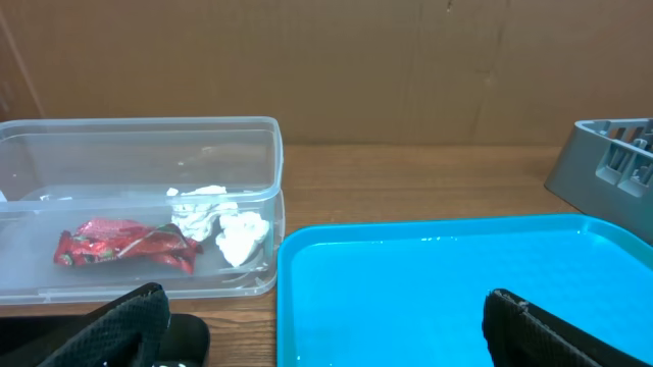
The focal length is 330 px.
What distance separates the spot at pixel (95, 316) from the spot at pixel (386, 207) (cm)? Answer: about 39.2 cm
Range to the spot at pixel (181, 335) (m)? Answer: about 0.239 m
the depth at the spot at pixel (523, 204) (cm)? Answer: about 46.2 cm
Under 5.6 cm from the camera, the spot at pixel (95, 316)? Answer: nope
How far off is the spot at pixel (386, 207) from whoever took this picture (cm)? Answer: about 44.0 cm
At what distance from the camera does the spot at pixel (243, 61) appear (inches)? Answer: about 20.9 in
